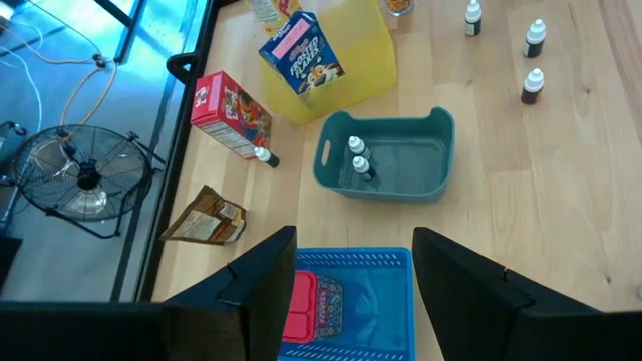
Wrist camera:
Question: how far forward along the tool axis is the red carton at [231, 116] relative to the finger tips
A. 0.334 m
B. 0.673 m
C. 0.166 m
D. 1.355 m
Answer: A.

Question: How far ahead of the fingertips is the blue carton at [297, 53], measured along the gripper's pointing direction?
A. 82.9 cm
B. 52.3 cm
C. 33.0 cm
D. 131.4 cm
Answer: C.

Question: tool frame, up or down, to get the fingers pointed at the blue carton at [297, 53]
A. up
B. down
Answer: A.

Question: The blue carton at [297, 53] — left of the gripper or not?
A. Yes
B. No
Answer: A.

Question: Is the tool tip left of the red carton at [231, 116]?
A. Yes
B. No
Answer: B.

